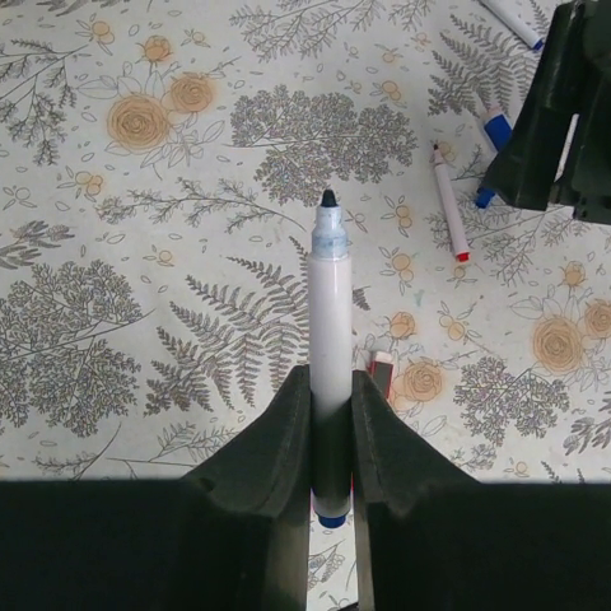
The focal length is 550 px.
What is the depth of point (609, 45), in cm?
16.4
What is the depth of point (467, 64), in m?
0.416
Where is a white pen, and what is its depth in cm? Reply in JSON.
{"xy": [327, 260], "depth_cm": 10.7}
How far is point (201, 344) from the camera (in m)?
0.343
